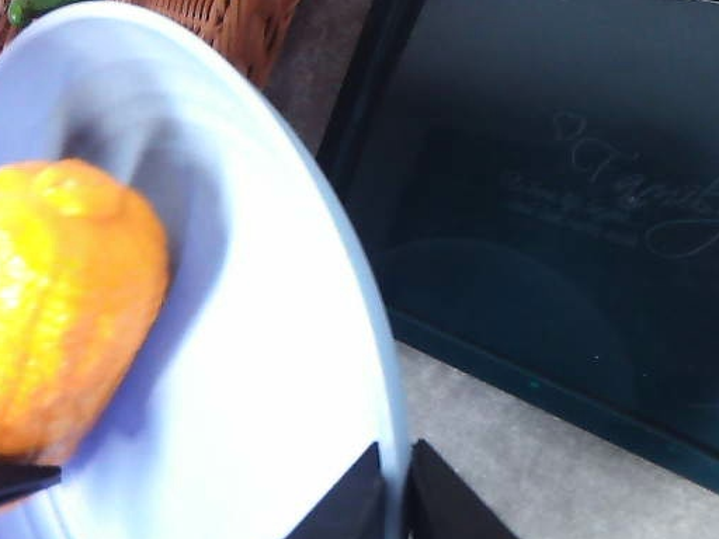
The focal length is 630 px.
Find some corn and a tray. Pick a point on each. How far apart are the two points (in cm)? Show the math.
Corn: at (48, 309), depth: about 14.0 cm
Tray: at (611, 198), depth: about 22.5 cm
Difference across the image: about 15.7 cm
Depth difference = 22.5 - 14.0 = 8.5 cm
Straight-line distance = sqrt(difference across the image^2 + depth difference^2) = sqrt(15.7^2 + 8.5^2) = 17.9 cm
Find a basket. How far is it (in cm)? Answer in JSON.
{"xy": [216, 7], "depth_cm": 24.5}
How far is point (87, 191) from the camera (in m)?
0.14
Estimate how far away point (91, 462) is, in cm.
18.5
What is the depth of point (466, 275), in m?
0.25
